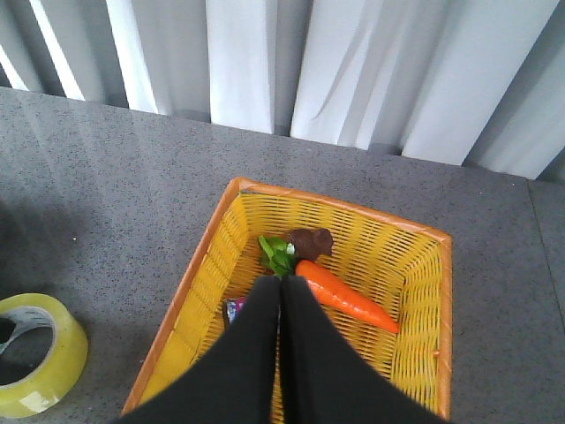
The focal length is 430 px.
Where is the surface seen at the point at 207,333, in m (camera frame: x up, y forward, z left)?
(-0.148, 0.492, 0.082)

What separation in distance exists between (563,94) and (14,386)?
2.298 feet

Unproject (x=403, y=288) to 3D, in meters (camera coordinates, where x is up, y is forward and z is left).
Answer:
(-0.108, 0.544, -0.154)

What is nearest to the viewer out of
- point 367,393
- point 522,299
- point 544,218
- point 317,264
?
point 367,393

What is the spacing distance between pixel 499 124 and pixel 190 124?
46.8 cm

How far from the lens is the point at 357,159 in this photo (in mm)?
688

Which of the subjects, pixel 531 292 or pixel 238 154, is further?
pixel 238 154

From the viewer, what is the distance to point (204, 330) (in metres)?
0.485

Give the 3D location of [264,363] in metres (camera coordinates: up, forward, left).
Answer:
(-0.027, 0.073, 0.003)

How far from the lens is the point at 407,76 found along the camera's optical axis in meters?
0.607

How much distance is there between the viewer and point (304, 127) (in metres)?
0.679

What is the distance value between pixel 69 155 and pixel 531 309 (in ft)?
2.189

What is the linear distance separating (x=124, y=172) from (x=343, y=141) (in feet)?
1.108

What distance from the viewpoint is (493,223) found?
637 millimetres

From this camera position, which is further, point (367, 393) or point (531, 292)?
point (531, 292)

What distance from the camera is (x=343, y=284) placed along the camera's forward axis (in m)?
0.509

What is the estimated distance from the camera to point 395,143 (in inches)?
27.94

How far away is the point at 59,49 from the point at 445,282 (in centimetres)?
61.9

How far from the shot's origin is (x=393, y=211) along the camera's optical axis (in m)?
0.630

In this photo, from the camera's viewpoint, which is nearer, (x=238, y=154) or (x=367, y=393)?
(x=367, y=393)

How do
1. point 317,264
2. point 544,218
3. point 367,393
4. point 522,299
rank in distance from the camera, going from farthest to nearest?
point 544,218 → point 522,299 → point 317,264 → point 367,393

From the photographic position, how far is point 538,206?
665mm

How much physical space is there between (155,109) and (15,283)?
33.3cm
